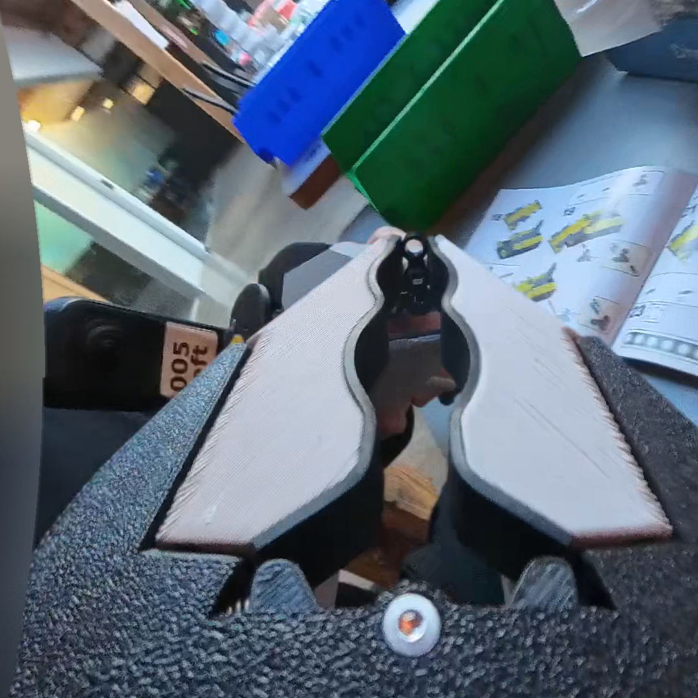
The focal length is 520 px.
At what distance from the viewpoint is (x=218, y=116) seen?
4822 millimetres

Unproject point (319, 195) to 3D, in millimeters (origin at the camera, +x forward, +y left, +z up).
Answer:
(684, 34, 212)

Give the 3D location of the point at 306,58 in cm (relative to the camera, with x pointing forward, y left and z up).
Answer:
(70.7, 5.7, 41.9)

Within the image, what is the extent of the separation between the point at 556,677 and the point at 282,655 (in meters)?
0.026

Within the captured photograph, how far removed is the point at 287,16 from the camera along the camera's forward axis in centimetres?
401.7

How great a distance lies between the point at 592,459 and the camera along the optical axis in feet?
0.235

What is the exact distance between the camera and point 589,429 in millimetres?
76

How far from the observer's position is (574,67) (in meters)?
0.445

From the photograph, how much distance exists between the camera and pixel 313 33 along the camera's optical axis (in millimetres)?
691

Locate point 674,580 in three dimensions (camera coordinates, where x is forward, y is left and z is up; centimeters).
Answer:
(5.8, -3.8, -2.6)

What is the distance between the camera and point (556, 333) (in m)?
0.094

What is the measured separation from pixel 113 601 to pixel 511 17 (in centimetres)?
49.4

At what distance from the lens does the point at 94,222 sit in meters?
4.363

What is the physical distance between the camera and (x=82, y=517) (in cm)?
7.4
